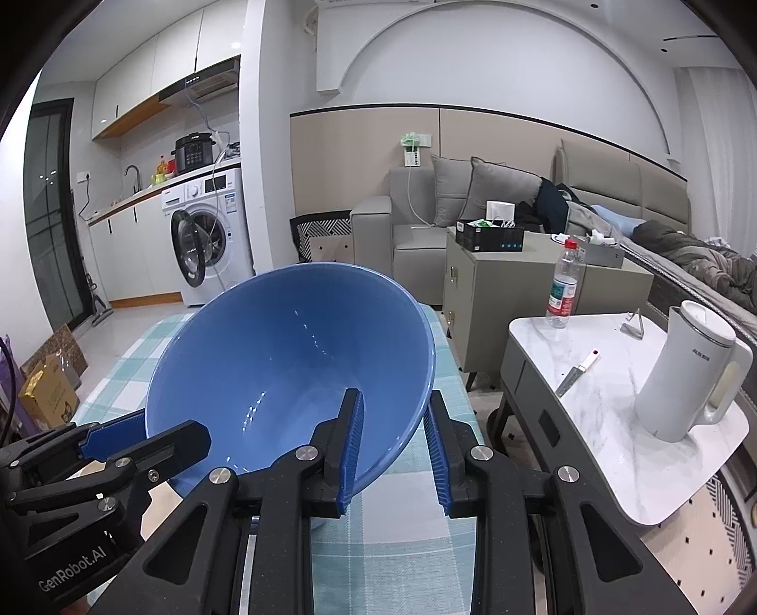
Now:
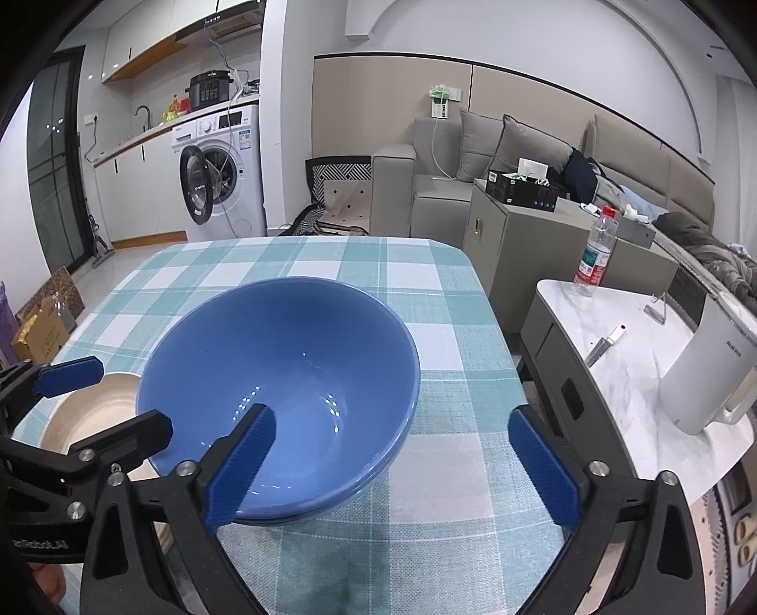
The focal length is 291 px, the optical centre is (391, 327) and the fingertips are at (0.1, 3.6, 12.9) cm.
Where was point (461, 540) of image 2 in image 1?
[422, 555]
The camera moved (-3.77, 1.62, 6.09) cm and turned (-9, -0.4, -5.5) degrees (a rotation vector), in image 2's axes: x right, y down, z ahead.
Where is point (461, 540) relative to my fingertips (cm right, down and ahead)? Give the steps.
In image 1: (422, 555)
Lens distortion: too large to triangulate
Depth ~ 15.7 cm
Right of the camera ~ 4.8 cm
Down from the camera ~ 14.7 cm
Offset = (right, down, depth) - fingertips = (4.8, 14.7, 15.7) - (0.1, 3.6, 12.9) = (4.7, 11.1, 2.8) cm
Between the fingers? no
